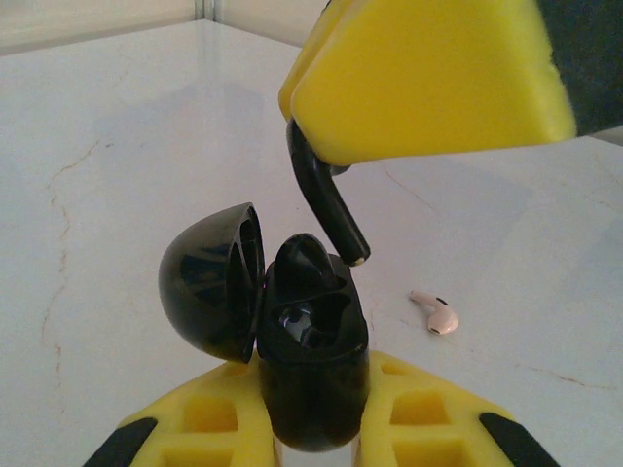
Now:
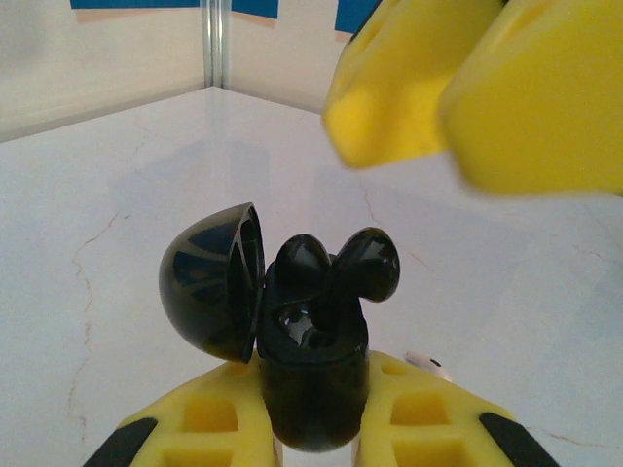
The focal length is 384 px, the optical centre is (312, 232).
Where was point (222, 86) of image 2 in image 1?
[214, 19]
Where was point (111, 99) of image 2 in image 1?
[91, 26]
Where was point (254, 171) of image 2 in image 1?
[248, 106]
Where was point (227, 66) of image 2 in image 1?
[220, 1]
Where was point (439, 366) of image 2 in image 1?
[446, 304]
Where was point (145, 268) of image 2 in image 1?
[128, 197]
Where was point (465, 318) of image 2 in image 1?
[471, 260]
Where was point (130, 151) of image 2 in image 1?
[113, 80]
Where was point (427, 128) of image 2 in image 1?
moved
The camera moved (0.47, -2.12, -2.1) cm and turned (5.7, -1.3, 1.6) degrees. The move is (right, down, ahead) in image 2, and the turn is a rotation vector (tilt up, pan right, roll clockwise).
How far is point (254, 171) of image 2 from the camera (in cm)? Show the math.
In image 1: (248, 106)
Lens distortion: small
Without the rotation = (248, 106) rotated by (-5.7, 1.3, -1.6) degrees = (256, 149)
Shift in y = 149 − 171 = -22 px
Pixels from centre = 149 − 232 = -83 px
Depth = (focal length × move down − pixels from centre × move ahead) / shift = (384 × (-2.12) − (-83) × (-2.1)) / (-22) = (-814.08 − 174.3) / (-22) = -988.38 / (-22) = 44.9 cm
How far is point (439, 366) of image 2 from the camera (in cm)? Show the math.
In image 1: (446, 304)
Lens distortion: small
Without the rotation = (446, 304) rotated by (-5.7, 1.3, -1.6) degrees = (462, 341)
Shift in y = 341 − 366 = -25 px
Pixels from centre = 341 − 232 = 109 px
Depth = (focal length × move down − pixels from centre × move ahead) / shift = (384 × (-2.12) − 109 × (-2.1)) / (-25) = (-814.08 − (-228.9)) / (-25) = -585.18 / (-25) = 23.4 cm
